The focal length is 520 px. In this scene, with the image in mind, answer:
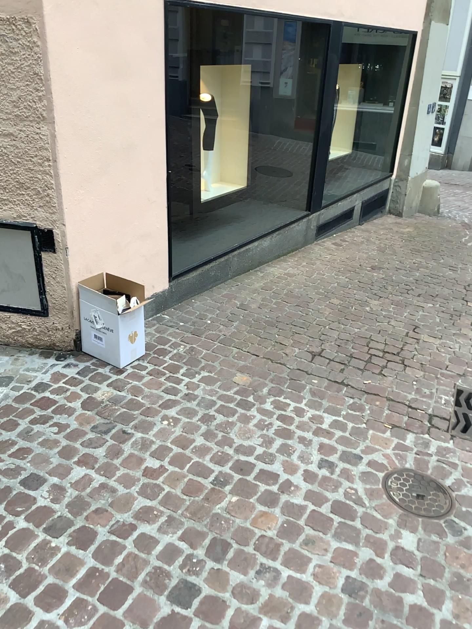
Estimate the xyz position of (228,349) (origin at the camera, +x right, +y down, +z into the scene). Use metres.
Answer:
(-0.04, 0.25, 3.20)

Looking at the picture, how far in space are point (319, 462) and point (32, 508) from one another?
1196 millimetres

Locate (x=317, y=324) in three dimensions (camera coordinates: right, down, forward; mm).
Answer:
(571, 116, 3641)

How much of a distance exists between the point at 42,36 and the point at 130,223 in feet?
3.52

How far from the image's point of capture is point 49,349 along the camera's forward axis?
3.03 metres

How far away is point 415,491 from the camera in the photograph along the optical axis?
87.0 inches

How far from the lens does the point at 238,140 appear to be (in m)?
4.38

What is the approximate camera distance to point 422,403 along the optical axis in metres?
2.84

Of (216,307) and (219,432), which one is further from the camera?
(216,307)

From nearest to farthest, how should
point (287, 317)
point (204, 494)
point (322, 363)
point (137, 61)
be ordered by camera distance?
1. point (204, 494)
2. point (137, 61)
3. point (322, 363)
4. point (287, 317)

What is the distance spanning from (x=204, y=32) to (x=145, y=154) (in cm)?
176

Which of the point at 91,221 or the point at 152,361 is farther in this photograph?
the point at 152,361

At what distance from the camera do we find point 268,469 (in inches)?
88.7

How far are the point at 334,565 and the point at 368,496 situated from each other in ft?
1.32

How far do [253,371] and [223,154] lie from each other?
2.09 m

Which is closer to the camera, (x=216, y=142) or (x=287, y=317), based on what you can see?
(x=287, y=317)

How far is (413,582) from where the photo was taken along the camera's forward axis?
1.80 m

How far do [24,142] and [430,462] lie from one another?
8.04 feet

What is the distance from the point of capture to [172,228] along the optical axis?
456 cm

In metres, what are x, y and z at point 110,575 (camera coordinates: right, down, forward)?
(-0.41, 0.88, 1.73)

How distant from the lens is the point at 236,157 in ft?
14.5

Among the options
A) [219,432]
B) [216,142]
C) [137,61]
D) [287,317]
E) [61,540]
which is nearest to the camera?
[61,540]

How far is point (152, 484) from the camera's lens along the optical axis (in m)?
2.13
